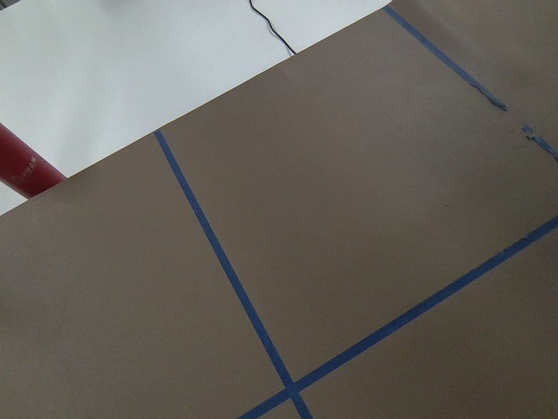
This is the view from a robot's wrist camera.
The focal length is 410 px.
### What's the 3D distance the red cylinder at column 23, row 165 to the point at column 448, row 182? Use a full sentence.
The Euclidean distance from the red cylinder at column 23, row 165 to the point at column 448, row 182 measures 57.8 cm.

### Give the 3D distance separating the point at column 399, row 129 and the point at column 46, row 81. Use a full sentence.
Taking depth into account, the point at column 399, row 129 and the point at column 46, row 81 are 72.7 cm apart.

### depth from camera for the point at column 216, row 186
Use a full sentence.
From the look of it, the point at column 216, row 186 is 53.5 cm from the camera.

